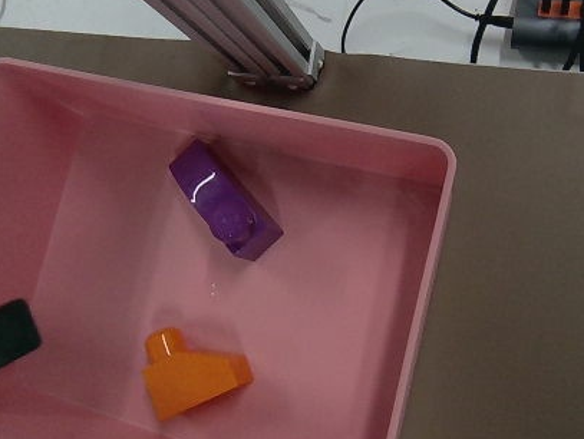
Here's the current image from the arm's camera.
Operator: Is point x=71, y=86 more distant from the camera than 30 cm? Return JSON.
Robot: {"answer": true}
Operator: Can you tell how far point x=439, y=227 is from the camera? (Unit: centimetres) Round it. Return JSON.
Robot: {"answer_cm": 35}
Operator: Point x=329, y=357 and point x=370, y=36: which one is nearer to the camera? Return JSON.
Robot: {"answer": "point x=329, y=357"}
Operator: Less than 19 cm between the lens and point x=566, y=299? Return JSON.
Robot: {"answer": false}
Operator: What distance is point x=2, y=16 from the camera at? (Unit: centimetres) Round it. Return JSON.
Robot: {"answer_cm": 72}
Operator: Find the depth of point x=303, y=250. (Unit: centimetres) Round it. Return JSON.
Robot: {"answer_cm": 48}
